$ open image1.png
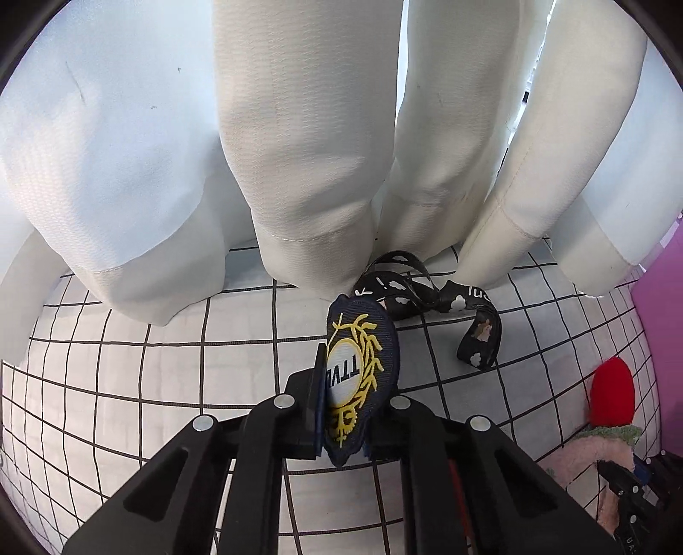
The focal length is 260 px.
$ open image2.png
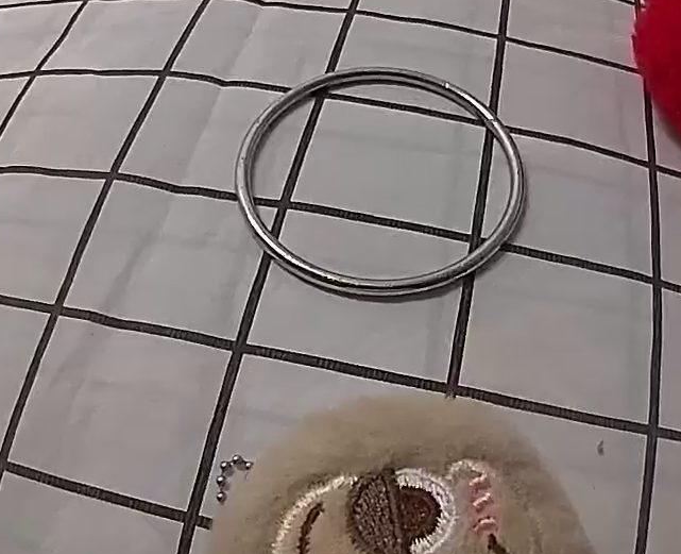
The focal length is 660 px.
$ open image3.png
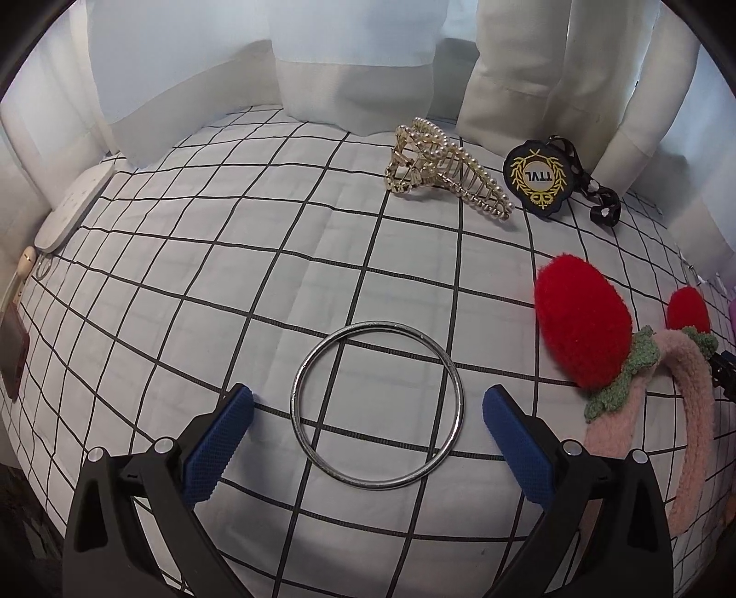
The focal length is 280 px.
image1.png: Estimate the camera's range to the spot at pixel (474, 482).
It's roughly 4.4 centimetres from the lens.
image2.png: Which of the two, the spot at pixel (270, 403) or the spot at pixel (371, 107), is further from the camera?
The spot at pixel (371, 107) is the farther one.
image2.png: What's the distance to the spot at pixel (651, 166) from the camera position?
It's about 16.5 centimetres away.
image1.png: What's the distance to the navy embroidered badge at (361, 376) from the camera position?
The depth is 7.9 centimetres.
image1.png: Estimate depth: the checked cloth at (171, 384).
Somewhere near 13.0 centimetres.
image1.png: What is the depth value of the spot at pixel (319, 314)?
The depth is 16.7 centimetres.
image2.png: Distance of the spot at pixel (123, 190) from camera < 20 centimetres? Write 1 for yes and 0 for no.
1
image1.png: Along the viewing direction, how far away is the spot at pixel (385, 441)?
Maybe 6.4 centimetres.
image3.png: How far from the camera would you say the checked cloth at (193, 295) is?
About 13.3 centimetres.
